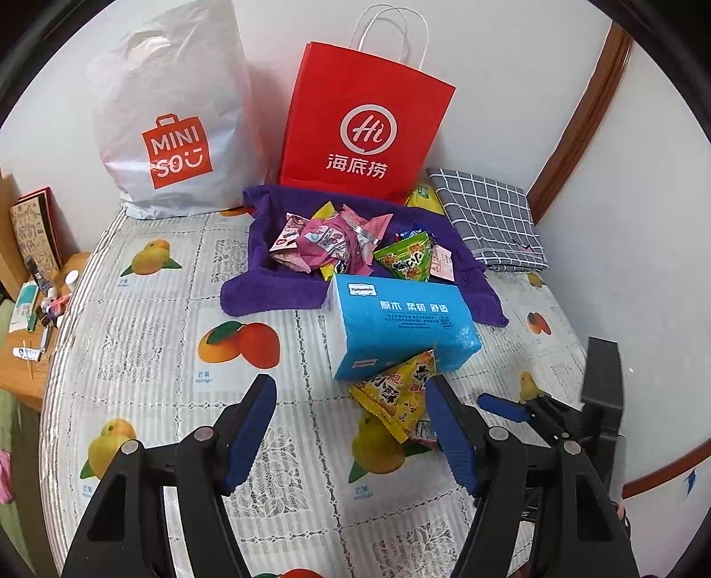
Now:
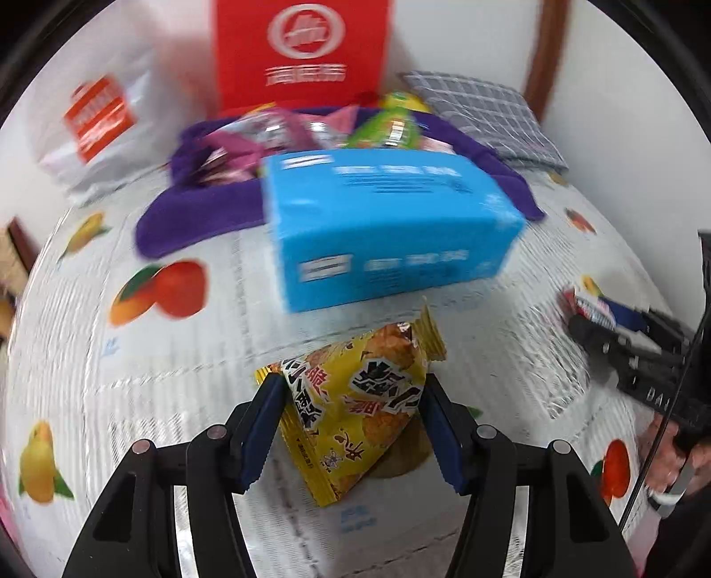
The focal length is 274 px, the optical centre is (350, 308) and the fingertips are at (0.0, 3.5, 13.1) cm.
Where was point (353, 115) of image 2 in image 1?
[386, 222]
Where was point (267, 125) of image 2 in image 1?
[335, 242]
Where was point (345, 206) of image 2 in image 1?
[383, 335]
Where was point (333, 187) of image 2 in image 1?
[376, 318]
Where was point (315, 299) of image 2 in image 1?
[354, 375]
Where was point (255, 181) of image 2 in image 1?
[321, 284]
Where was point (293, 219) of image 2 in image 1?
[353, 334]
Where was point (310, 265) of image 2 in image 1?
[358, 361]
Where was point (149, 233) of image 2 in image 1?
[236, 297]
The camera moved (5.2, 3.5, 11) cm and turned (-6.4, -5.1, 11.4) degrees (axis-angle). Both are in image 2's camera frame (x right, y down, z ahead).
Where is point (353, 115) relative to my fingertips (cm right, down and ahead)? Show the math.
Match in image 1: (386, 222)
Lens distortion: too large to triangulate
Depth by eye: about 23.5 cm
Right of the camera: about 0.3 cm
Down from the camera: about -20.2 cm
Offset = (right, down, depth) - fingertips = (0.3, -20.2, 23.5) - (0.0, 3.5, 13.1) = (0.3, -23.7, 10.4) cm
Between the fingers? no
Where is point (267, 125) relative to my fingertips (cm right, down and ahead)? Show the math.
Match in image 1: (335, 242)
Lens distortion: too large to triangulate
Depth by eye: about 16.0 cm
Right of the camera: about -6.0 cm
Down from the camera: about -13.3 cm
Offset = (right, down, depth) - fingertips = (-6.0, -13.3, 16.0) - (0.0, 3.5, 13.1) = (-6.0, -16.8, 2.9) cm
Between the fingers? no
